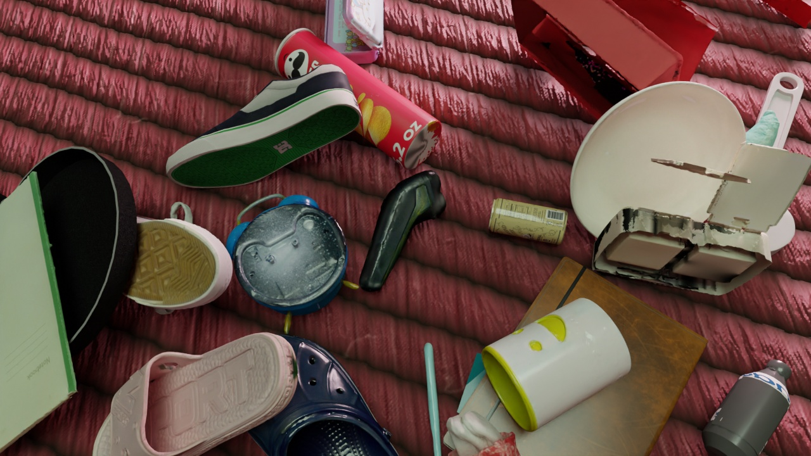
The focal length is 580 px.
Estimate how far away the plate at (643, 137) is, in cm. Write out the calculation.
Edge pixels: (574, 158), (735, 158)
Real size across the view ≈ 16.6 cm
Size in the image = 735 − 574 = 161 px
Distance from the camera = focal length × real size ÷ size in the image = 580 × 16.6 ÷ 161 = 59.8 cm
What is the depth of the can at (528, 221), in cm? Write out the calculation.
Edge pixels: (490, 213), (565, 228)
Real size across the view ≈ 8.4 cm
Size in the image = √((565 − 490)² + (228 − 213)²) = 76 px
Distance from the camera = focal length × real size ÷ size in the image = 580 × 8.4 ÷ 76 = 64.1 cm
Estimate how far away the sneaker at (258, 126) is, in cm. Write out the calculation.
Edge pixels: (170, 178), (349, 84)
Real size across the view ≈ 23.4 cm
Size in the image = √((349 − 170)² + (178 − 84)²) = 202 px
Distance from the camera = focal length × real size ÷ size in the image = 580 × 23.4 ÷ 202 = 67.2 cm
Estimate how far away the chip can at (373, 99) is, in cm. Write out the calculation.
Edge pixels: (280, 44), (431, 151)
Real size across the view ≈ 22.6 cm
Size in the image = √((431 − 280)² + (151 − 44)²) = 185 px
Distance from the camera = focal length × real size ÷ size in the image = 580 × 22.6 ÷ 185 = 70.9 cm
